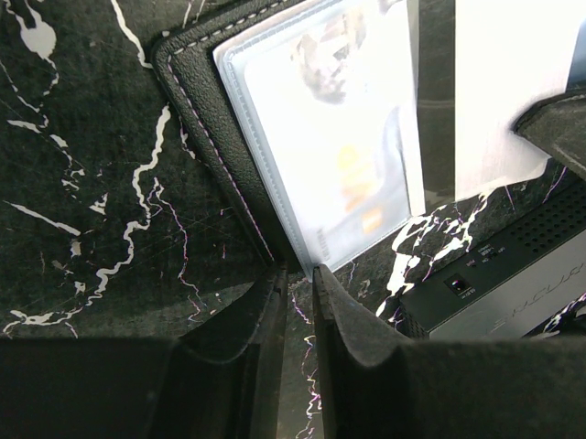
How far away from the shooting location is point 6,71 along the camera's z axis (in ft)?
0.266

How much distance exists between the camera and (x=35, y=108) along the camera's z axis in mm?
87

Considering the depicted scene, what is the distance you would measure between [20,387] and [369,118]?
0.106 m

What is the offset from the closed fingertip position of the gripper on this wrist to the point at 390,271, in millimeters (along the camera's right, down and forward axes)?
(45, 6, 41)

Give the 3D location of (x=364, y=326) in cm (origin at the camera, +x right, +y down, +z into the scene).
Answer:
(1.6, 2.3, 8.5)

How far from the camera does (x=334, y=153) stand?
12.0 cm

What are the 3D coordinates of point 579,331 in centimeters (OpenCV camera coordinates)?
(28.7, 11.2, 38.3)

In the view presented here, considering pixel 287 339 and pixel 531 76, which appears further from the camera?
pixel 287 339

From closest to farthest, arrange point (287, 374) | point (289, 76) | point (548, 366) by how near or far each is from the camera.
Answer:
point (548, 366)
point (289, 76)
point (287, 374)

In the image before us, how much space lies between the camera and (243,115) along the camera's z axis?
0.102m

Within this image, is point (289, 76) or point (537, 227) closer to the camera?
point (289, 76)

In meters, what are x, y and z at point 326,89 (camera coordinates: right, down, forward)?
(0.009, -0.035, 0.106)

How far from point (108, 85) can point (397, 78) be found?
3.00 inches

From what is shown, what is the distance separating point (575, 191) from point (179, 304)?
219 mm

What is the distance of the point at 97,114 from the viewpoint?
0.306 feet

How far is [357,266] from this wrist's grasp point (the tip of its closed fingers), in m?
0.038

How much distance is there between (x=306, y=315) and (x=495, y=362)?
152 millimetres

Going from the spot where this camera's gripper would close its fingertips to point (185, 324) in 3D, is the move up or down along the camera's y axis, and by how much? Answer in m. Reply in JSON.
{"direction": "down", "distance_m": 0.020}

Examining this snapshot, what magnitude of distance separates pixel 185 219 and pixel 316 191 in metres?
0.041

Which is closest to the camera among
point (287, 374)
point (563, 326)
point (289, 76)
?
point (289, 76)

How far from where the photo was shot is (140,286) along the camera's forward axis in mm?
129

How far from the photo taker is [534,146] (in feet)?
0.509

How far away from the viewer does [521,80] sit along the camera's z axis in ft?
0.435

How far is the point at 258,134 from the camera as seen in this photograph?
0.107 metres

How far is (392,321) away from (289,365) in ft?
0.209

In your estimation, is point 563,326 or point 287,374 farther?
point 563,326

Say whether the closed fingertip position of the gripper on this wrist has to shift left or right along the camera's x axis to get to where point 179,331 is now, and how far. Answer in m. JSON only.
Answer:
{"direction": "left", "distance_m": 0.045}
